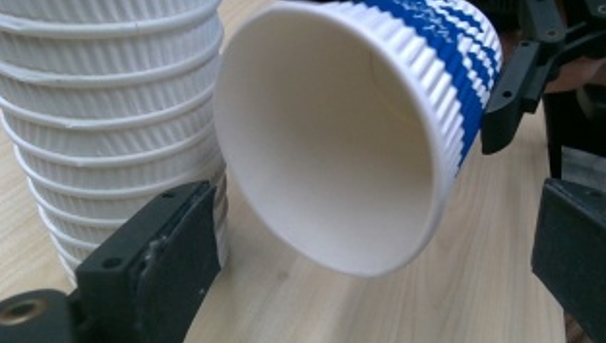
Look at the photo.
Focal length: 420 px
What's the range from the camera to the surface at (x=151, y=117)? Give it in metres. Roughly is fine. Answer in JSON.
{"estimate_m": 0.14}
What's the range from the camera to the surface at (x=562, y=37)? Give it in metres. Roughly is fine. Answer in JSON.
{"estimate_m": 0.15}
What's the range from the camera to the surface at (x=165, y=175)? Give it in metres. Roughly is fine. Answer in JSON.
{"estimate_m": 0.15}
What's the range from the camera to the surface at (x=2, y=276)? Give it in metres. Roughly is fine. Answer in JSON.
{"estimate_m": 0.21}
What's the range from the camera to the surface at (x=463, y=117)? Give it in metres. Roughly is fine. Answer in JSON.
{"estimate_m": 0.11}
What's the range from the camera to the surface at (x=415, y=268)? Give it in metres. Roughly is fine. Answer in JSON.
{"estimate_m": 0.24}
